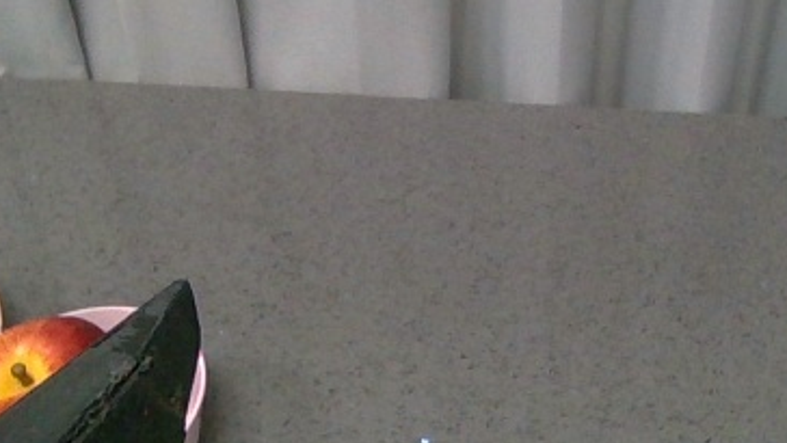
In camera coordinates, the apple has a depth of 333 millimeters.
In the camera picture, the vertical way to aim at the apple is down.
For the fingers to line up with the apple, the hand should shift 184 millimeters to the left.
